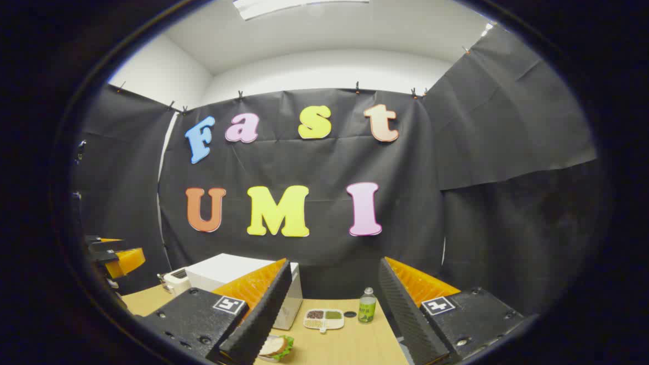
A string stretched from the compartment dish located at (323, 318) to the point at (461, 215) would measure 84.9 centimetres.
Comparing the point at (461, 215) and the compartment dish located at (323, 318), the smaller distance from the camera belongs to the compartment dish located at (323, 318).
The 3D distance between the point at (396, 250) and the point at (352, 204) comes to 38.5 centimetres.
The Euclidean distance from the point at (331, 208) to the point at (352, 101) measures 78.8 centimetres.
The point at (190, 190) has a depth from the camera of 95.4 centimetres.
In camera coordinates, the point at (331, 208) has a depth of 91.8 centimetres.
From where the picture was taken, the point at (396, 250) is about 83.2 centimetres away.
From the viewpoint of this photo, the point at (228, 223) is 90.7 centimetres away.
